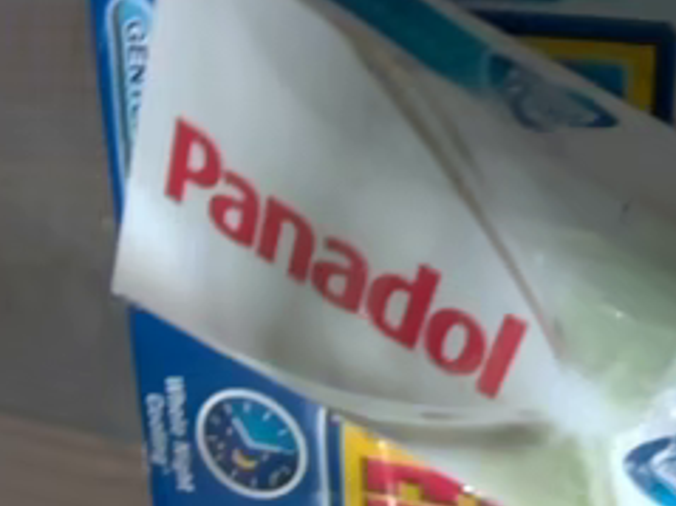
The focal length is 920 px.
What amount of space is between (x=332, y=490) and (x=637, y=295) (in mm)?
84

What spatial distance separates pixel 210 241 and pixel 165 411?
0.200ft

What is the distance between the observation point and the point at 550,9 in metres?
0.117

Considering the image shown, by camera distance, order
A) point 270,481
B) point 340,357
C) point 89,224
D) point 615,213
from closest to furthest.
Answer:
point 615,213 → point 340,357 → point 270,481 → point 89,224

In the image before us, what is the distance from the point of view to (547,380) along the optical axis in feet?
0.313

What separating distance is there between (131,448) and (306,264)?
0.131m

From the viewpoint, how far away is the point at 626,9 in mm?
112

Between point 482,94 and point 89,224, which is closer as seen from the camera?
point 482,94

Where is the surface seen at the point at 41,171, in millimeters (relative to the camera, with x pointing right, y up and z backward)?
(-60, 17, -211)

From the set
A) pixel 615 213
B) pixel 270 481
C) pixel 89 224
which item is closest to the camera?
pixel 615 213

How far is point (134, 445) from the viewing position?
224 mm

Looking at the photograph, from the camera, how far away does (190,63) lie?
0.357 ft

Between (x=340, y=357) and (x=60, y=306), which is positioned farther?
(x=60, y=306)

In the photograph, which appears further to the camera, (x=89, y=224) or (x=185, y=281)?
(x=89, y=224)

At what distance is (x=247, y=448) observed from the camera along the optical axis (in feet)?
0.532

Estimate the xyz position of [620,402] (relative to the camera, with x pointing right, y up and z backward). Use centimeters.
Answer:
(2.9, -1.6, -9.1)

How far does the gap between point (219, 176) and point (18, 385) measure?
143 mm

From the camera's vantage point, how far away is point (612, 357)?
90 mm

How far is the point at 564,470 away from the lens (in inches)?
3.94

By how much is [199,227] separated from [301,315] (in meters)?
0.016

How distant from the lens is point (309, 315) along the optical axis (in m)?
0.112

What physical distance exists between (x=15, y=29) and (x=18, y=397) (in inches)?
3.41

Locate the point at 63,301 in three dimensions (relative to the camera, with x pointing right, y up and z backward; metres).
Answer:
(-0.059, -0.011, -0.219)
